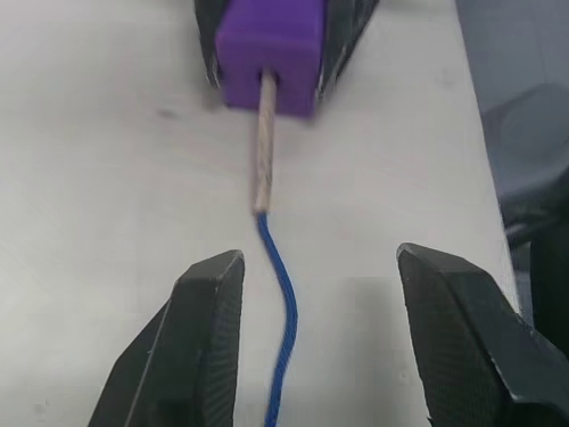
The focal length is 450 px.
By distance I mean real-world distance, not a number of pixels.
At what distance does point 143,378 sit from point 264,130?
3.73 inches

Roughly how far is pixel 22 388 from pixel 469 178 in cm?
14.5

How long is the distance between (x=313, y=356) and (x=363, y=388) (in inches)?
0.58

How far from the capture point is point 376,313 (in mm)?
122

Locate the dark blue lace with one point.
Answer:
(290,314)

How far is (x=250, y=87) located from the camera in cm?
14.7

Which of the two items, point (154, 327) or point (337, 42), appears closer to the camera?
point (154, 327)

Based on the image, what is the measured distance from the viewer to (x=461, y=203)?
0.15m

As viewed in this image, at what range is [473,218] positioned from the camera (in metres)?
0.14

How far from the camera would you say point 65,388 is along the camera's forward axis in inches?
4.23

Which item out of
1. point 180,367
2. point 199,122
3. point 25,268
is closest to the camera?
point 180,367

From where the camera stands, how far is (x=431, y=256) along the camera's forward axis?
8.5cm

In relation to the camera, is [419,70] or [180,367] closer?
[180,367]

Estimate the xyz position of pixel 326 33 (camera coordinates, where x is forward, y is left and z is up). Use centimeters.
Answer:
(13.9, -1.3, 5.5)

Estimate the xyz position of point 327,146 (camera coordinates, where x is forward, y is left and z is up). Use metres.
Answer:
(0.151, -0.014, 0.022)

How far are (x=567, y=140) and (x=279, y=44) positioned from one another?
0.25 metres

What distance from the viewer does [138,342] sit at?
0.07 metres

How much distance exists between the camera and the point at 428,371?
0.08 metres
